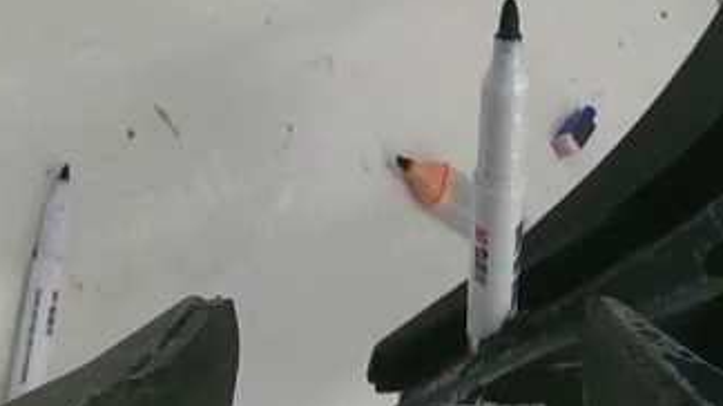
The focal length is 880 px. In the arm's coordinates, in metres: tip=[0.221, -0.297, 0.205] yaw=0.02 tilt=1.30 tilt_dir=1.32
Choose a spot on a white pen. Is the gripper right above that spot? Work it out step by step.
White pen: pixel (50, 259)
Going straight down, the gripper lands at: (11, 397)
Error right in the picture ~ 0.003 m
Error up in the picture ~ 0.044 m
Picture right, in the arm's axes = (cos(yaw), sin(yaw)) = (cos(0.02), sin(0.02)) = (1.000, 0.020)
Picture up, in the arm's axes = (-sin(yaw), cos(yaw)) = (-0.020, 1.000)
Move = error right * picture right + error up * picture up = 0.003 * (1.000, 0.020) + 0.044 * (-0.020, 1.000) = (0.002, 0.044) m
New position = tip + move = (0.221, -0.297) + (0.002, 0.044) = (0.223, -0.253) m
Distance to move = sqrt(0.002**2 + 0.044**2) = 0.044 m
Lined up (within 0.02 m)? 0.044 >= 0.02, so no
